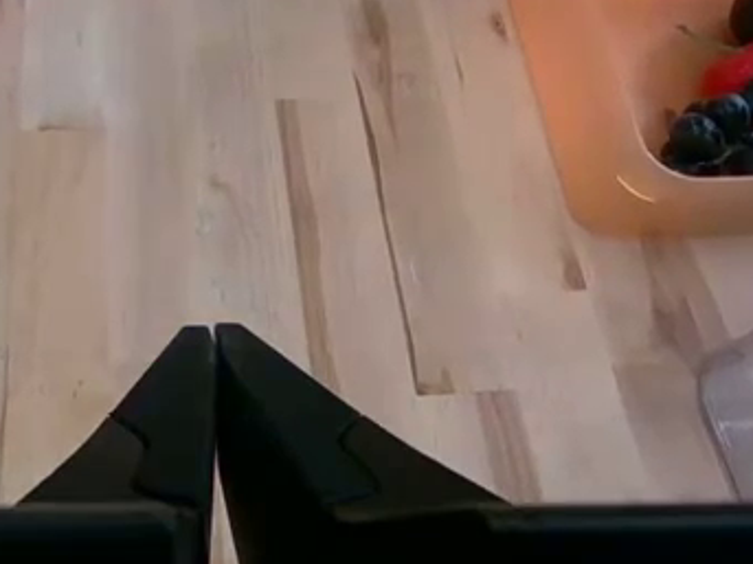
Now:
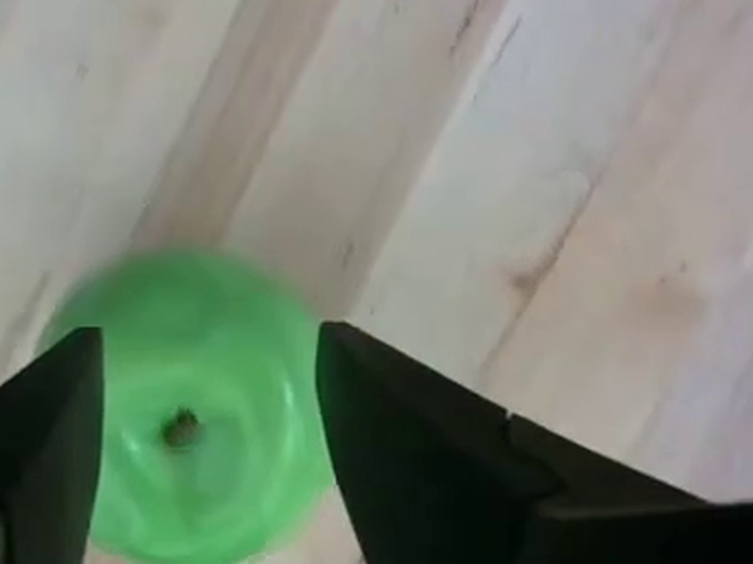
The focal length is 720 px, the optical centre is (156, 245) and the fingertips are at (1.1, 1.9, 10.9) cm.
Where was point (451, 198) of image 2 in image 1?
out of view
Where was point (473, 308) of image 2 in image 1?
out of view
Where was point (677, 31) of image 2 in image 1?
[10, 262]
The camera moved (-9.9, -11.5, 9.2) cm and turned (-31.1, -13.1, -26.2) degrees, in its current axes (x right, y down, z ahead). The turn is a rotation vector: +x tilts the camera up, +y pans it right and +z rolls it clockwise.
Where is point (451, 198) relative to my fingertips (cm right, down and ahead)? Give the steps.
Same point in image 1: out of view, so can't triangulate
Depth by eye ≈ 21.1 cm
Right of the camera = (x − centre x) × depth ÷ focal length = (451 − 156) × 21.1 ÷ 720 = 8.6 cm
Down from the camera = (y − centre y) × depth ÷ focal length = (198 − 245) × 21.1 ÷ 720 = -1.4 cm
From the fingertips = (right, down, depth) − fingertips = (8.6, -1.4, 21.1) − (1.1, 1.9, 10.9) = (7.5, -3.3, 10.2) cm
Is that point where the fingertips would close? no
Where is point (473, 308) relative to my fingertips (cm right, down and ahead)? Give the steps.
Same point in image 1: out of view, so can't triangulate
Depth by eye ≈ 21.3 cm
Right of the camera = (x − centre x) × depth ÷ focal length = (473 − 156) × 21.3 ÷ 720 = 9.4 cm
Down from the camera = (y − centre y) × depth ÷ focal length = (308 − 245) × 21.3 ÷ 720 = 1.9 cm
From the fingertips = (right, down, depth) − fingertips = (9.4, 1.9, 21.3) − (1.1, 1.9, 10.9) = (8.3, 0.0, 10.4) cm
Is that point where the fingertips would close? no
